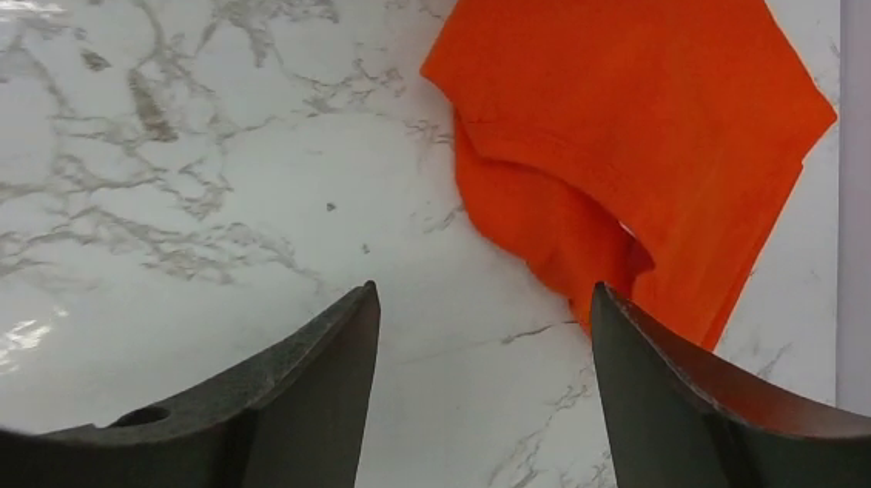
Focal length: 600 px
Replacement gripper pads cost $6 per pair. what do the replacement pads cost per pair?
$6 per pair
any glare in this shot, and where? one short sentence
Yes, there are bright reflections on the surface at the left side.
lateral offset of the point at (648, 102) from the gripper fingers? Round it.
Right 7 centimetres.
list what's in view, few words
orange cloth, marble-patterned surface, two dark gripper fingers
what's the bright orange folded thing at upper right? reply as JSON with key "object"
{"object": "cloth"}
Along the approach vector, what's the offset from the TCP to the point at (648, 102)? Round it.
13 centimetres.
